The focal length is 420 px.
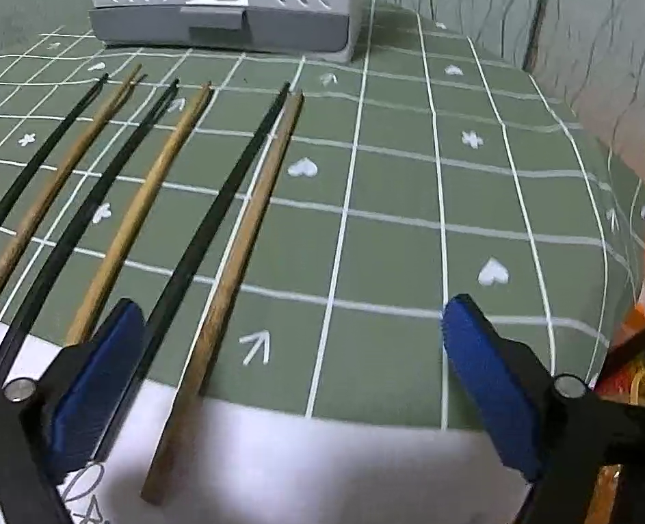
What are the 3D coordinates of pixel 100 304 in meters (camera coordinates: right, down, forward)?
(-0.093, 0.021, 0.162)

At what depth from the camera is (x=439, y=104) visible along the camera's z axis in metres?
0.265

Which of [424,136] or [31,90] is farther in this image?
[31,90]

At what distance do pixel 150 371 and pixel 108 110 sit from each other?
184 millimetres

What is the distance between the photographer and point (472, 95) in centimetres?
27.7

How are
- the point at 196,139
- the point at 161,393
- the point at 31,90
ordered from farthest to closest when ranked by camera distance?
the point at 31,90
the point at 196,139
the point at 161,393

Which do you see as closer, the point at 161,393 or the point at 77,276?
the point at 161,393

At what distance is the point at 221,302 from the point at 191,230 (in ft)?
0.145

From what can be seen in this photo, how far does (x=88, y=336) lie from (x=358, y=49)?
29.1 cm

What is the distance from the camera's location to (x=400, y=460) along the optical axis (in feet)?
0.436

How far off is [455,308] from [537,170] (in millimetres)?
157

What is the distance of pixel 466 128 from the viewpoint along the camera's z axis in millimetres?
249

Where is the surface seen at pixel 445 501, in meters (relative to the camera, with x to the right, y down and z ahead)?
(0.043, 0.084, 0.124)

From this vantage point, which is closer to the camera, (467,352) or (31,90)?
(467,352)

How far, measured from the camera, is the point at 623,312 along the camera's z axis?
21.4 cm

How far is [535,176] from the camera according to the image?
0.730 ft

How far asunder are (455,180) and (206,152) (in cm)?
13.9

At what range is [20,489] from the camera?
47mm

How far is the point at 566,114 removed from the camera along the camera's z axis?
259 mm

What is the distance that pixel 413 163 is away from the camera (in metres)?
0.225

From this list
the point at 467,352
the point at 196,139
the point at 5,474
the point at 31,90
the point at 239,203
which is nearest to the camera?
the point at 5,474

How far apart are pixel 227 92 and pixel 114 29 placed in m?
0.148

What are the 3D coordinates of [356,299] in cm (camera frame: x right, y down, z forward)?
(1.4, 1.6, 17.3)
